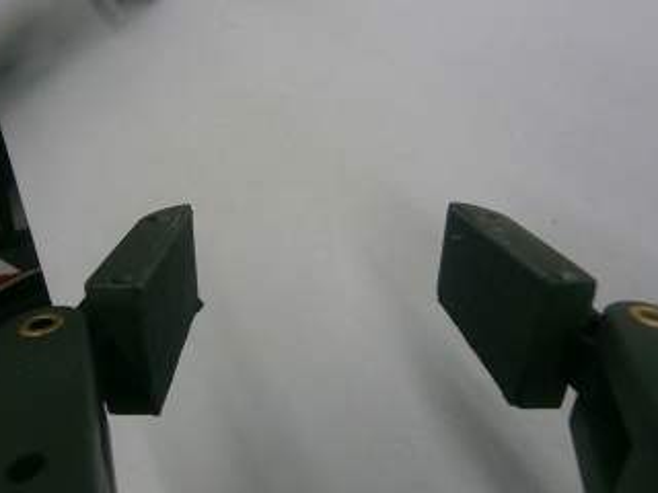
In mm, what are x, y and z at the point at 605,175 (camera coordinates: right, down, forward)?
(92, -24, 159)

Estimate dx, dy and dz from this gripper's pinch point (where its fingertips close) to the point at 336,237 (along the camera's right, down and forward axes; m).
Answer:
(0.004, -0.010, 0.069)

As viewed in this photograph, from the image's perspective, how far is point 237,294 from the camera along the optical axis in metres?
0.185

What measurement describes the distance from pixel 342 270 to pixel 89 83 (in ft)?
0.810

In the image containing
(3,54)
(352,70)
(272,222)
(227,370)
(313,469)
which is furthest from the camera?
(3,54)

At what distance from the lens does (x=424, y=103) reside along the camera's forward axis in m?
0.197

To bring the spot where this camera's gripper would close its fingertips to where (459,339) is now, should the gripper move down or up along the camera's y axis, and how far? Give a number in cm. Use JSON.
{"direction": "down", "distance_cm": 2.4}

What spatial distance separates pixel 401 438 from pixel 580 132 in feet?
0.407

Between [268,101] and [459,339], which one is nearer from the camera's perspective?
[459,339]

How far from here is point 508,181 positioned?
6.64 inches

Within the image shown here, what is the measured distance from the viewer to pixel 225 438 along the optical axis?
0.159 metres

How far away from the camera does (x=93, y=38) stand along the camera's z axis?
325mm

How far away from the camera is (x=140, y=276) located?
7.3 cm

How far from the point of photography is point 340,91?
0.711 feet

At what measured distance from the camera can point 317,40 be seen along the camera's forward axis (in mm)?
238

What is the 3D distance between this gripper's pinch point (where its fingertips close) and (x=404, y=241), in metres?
0.067

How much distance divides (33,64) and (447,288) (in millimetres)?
390

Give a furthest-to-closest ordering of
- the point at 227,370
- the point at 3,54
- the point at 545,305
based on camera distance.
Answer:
the point at 3,54 > the point at 227,370 > the point at 545,305

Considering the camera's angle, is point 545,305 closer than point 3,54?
Yes

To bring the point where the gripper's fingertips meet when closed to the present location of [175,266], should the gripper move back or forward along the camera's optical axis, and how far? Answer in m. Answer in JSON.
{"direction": "back", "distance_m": 0.023}

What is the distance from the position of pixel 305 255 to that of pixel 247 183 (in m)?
0.052

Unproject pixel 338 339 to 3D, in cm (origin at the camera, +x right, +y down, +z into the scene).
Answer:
(0.3, 3.4, 16.3)

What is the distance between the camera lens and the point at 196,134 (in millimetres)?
238

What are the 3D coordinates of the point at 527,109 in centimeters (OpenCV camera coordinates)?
(7.6, -5.3, 17.9)

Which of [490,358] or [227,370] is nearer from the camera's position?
[490,358]

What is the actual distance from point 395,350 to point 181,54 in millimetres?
230

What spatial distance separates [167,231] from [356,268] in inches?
3.69
